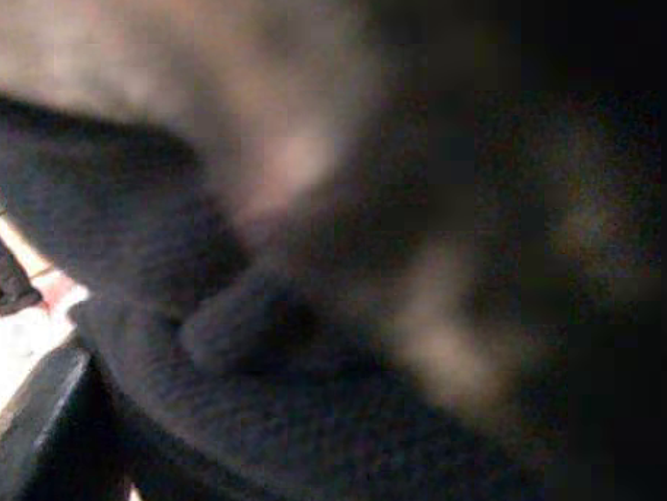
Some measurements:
**Question:** Taking depth into account, what's the distance between the dark knit cloth near (302, 415) and pixel (28, 482)?
A. 5.3 centimetres B. 3.0 centimetres
**Answer:** B.

**Question:** Checking: how far is the dark knit cloth near (302, 415) from my camera right now?
A. 10.8 centimetres B. 2.3 centimetres C. 6.4 centimetres D. 3.8 centimetres
**Answer:** C.

**Question:** Pixel (153, 403) is less than 16 centimetres from camera, true?
A. Yes B. No
**Answer:** A.

**Question:** Can you estimate how far pixel (283, 390) is from pixel (153, 403), in cm?
**Answer:** 1.5 centimetres

